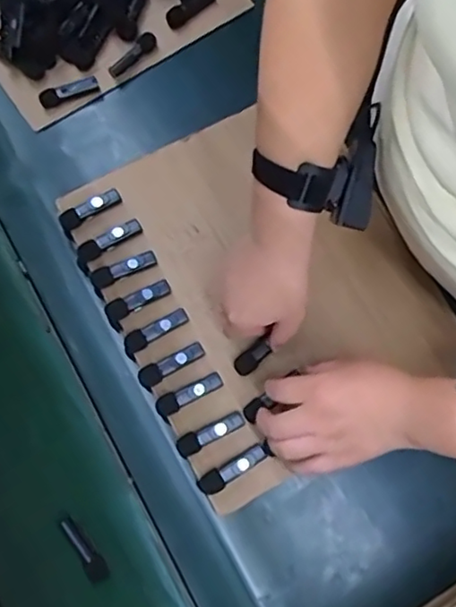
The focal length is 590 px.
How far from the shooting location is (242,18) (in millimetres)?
676

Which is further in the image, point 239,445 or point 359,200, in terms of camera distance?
point 239,445

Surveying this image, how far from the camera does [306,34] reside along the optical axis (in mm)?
368

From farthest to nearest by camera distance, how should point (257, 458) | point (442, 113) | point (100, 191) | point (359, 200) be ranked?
point (100, 191) → point (257, 458) → point (359, 200) → point (442, 113)

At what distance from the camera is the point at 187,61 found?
668 mm

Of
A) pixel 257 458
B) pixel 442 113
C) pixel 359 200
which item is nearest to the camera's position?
pixel 442 113

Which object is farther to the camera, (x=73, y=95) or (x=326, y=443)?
(x=73, y=95)

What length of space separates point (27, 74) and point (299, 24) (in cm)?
39.9

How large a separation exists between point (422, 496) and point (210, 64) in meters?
0.51

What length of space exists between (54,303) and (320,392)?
1.024 feet

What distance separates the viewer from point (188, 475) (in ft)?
1.92

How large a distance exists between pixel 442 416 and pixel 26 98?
57.0 cm

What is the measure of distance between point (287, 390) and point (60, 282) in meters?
0.29

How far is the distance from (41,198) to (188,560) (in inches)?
16.06

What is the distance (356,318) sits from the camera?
1.913 feet

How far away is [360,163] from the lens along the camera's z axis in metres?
0.46

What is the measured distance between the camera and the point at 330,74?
1.263 ft

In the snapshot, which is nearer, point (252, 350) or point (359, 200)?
point (359, 200)

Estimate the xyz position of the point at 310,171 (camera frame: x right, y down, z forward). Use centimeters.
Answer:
(6.0, -9.6, 42.7)

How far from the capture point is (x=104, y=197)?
1.939 ft

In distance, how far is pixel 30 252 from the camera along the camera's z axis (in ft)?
2.13

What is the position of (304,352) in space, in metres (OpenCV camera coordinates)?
(0.074, 0.047, 0.570)

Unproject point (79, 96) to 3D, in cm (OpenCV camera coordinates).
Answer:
(-16.3, -22.7, 65.0)
